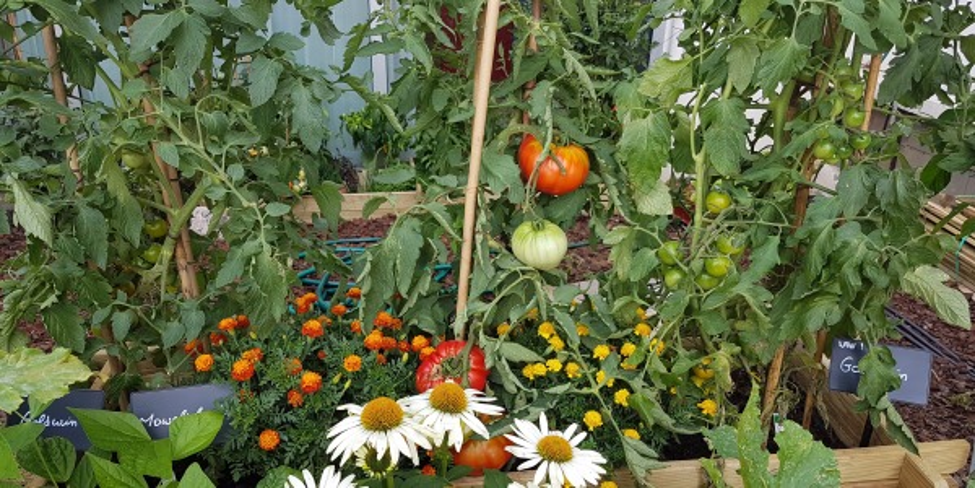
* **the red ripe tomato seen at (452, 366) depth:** 135.7cm
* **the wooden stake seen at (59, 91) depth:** 141.7cm
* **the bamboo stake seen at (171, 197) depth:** 142.9cm
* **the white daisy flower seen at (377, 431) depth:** 104.3cm
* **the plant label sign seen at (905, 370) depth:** 146.2cm
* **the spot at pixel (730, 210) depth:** 139.6cm
